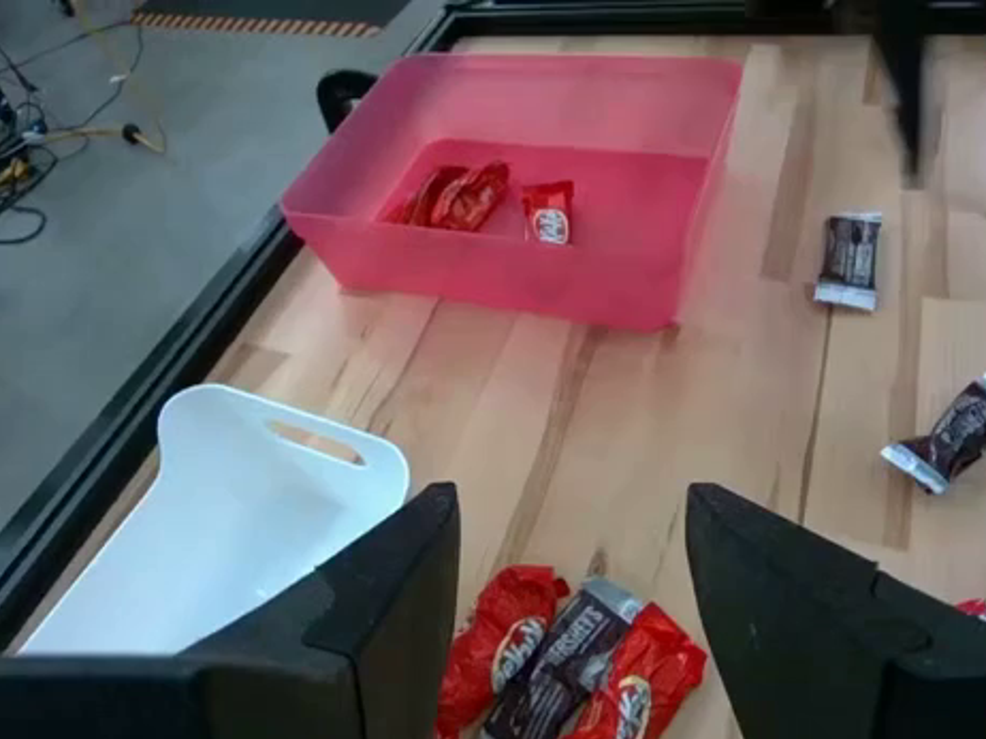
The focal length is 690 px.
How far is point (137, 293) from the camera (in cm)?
192.9
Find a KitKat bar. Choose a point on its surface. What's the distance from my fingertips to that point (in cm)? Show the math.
Where the fingertips would meet: at (576, 511), depth ≈ 11.0 cm
KitKat bar: at (656, 673), depth ≈ 27.2 cm
Forward = object depth - fingertip depth = 27.2 - 11.0 = 16.2 cm
Right of the fingertips ≈ 4.7 cm
Down from the fingertips ≈ 9.2 cm
Total distance = √(forward² + right² + down²) = √(16.2² + 4.7² + 9.2²) = 19.2 cm
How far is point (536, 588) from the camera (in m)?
0.298
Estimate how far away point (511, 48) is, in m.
0.617
